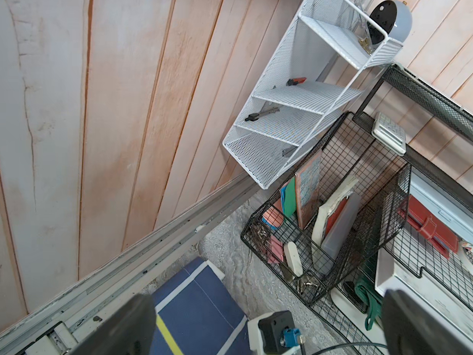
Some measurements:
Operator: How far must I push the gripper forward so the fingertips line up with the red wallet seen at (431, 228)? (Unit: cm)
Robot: About 26.8 centimetres
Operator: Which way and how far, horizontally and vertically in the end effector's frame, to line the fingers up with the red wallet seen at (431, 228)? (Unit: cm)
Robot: 27.2 centimetres to the right, then 21.3 centimetres down
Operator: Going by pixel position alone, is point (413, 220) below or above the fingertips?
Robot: Above
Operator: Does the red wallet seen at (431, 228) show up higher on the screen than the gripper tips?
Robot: Yes
